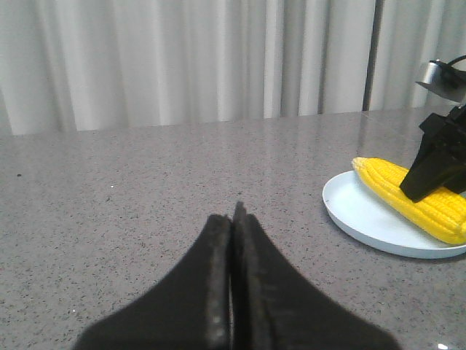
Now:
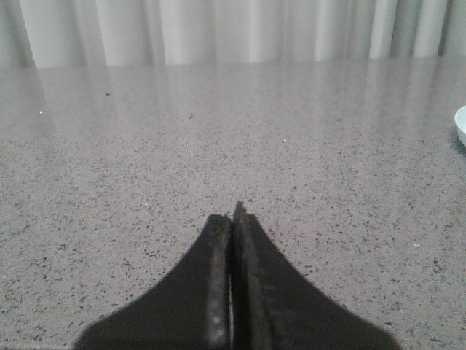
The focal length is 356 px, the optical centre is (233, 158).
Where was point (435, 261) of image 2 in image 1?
hidden
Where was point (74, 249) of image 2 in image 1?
out of view
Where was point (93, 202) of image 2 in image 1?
[23, 315]
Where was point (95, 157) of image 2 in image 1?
[16, 259]
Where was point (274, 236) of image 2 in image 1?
hidden
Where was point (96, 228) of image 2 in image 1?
[31, 344]
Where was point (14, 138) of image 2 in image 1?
out of view
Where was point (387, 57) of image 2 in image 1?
[278, 115]
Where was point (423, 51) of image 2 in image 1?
[306, 109]
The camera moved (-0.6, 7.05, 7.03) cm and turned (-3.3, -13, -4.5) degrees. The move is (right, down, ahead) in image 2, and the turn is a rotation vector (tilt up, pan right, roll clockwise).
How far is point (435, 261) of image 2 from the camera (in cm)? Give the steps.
Same point in image 1: hidden, so can't triangulate
Depth by eye: about 20.9 cm
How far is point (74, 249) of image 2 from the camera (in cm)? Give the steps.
Same point in image 1: out of view, so can't triangulate
Depth by eye: about 23.2 cm
